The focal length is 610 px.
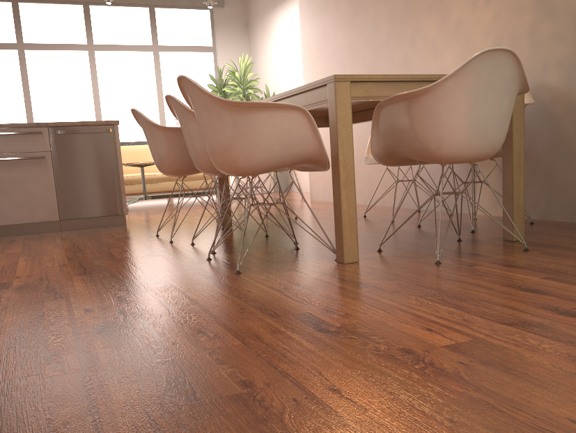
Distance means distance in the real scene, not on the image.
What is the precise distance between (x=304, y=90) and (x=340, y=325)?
153 centimetres

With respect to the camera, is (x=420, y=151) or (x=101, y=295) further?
(x=420, y=151)

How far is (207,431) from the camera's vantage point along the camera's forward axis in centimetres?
106

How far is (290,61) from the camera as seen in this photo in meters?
9.39

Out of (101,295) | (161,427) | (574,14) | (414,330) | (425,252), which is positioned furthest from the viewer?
(574,14)

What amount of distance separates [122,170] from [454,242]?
3.27 meters

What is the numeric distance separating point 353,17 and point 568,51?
2.74 metres

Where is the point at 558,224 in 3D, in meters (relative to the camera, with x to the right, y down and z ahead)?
(1.60, 0.05, 3.58)

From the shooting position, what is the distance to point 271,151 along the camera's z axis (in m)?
2.69

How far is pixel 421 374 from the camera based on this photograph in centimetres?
127

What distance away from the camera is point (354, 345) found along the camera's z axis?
59.3 inches

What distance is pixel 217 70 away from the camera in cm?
1087

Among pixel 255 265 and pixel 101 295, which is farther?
pixel 255 265

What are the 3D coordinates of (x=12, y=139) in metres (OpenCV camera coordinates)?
(-2.22, -0.61, 5.09)

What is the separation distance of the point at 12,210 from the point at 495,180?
3.79 metres

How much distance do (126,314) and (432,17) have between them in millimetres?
3741

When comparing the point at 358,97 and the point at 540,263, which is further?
the point at 358,97

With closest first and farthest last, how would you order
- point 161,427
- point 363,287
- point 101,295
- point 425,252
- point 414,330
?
1. point 161,427
2. point 414,330
3. point 363,287
4. point 101,295
5. point 425,252

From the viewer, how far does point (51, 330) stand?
187cm

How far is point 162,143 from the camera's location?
396 cm

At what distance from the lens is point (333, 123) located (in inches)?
106

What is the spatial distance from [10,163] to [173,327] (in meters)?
3.86

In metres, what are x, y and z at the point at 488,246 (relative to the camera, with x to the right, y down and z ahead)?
(0.97, 0.14, 2.94)
